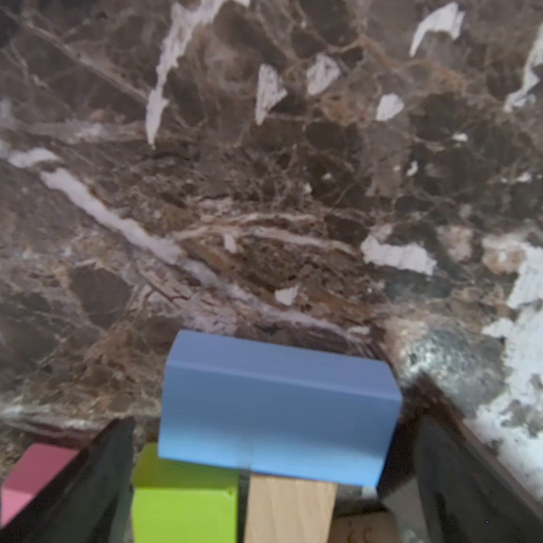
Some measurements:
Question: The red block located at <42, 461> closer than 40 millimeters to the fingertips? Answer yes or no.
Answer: No

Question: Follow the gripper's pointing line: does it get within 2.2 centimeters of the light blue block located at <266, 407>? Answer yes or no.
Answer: Yes

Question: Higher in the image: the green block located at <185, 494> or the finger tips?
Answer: The finger tips

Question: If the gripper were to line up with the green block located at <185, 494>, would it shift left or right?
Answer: left

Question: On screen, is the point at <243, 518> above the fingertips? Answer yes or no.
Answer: No

